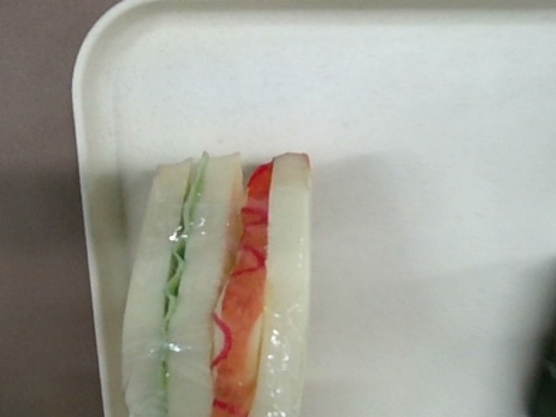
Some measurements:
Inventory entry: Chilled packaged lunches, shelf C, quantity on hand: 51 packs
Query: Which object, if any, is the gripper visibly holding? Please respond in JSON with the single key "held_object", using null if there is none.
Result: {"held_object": null}
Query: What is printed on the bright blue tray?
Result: The tray is off-white, not blue.
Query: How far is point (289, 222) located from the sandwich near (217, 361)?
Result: 3.9 cm
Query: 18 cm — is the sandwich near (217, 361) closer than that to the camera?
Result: Yes
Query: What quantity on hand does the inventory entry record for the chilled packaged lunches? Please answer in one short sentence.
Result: The entry records 51 packs on hand.
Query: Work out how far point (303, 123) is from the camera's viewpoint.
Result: 19.9 cm
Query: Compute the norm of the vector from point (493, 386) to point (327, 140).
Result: 12.0 cm
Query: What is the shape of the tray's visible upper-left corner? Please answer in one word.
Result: Rounded
